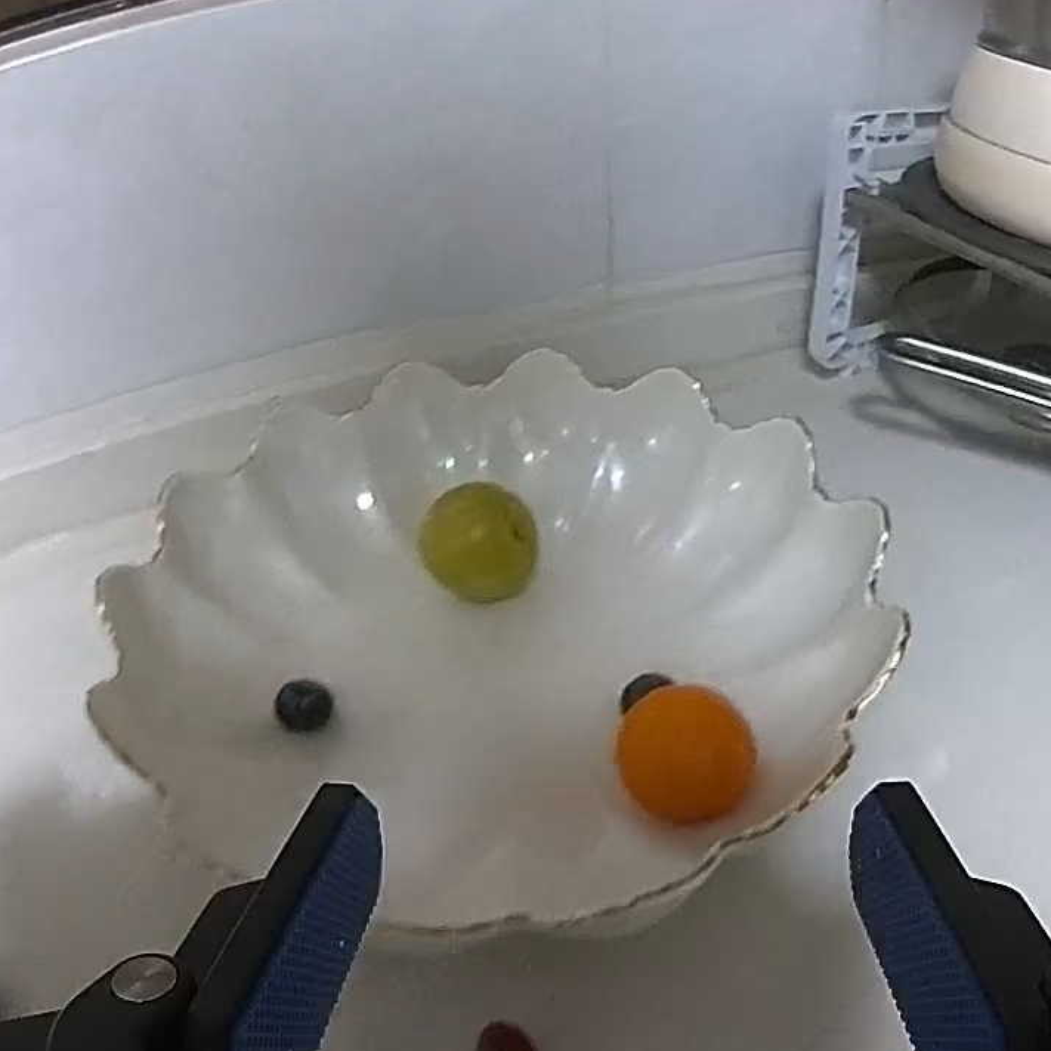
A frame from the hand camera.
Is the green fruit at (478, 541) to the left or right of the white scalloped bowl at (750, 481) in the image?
left
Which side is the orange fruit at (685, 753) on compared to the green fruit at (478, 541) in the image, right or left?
right
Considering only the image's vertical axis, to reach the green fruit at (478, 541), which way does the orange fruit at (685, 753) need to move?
up
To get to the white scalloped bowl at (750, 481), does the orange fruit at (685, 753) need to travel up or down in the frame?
up
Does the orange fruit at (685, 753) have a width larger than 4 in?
no
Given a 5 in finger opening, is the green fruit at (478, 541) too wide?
no
